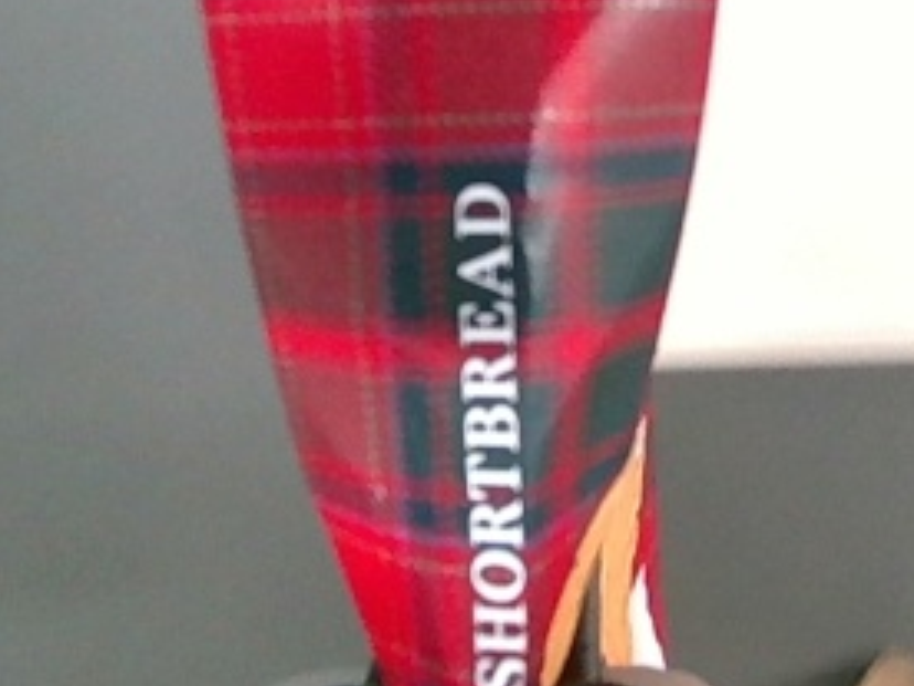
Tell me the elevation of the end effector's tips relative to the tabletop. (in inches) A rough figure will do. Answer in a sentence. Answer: I'd estimate 11 inches.
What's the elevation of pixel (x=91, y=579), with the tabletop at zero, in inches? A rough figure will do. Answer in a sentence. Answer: Its height is 0 inches.
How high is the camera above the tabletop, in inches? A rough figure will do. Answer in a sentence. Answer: The camera is at 16 inches.
